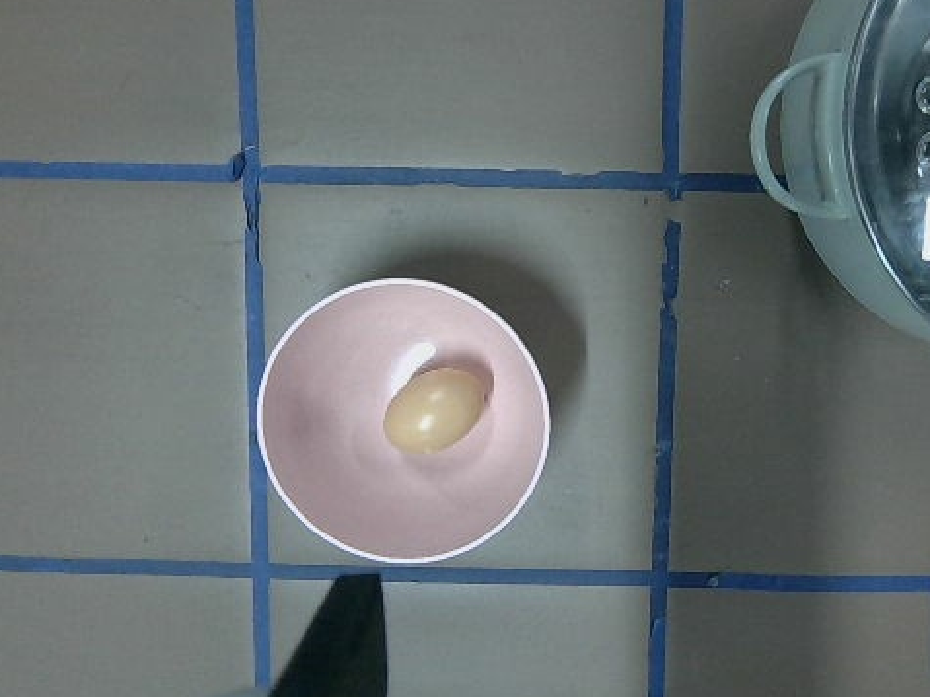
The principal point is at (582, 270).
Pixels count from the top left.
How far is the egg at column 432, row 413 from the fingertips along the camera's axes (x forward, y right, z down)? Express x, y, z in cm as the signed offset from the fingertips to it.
(32.6, -9.3, 2.0)

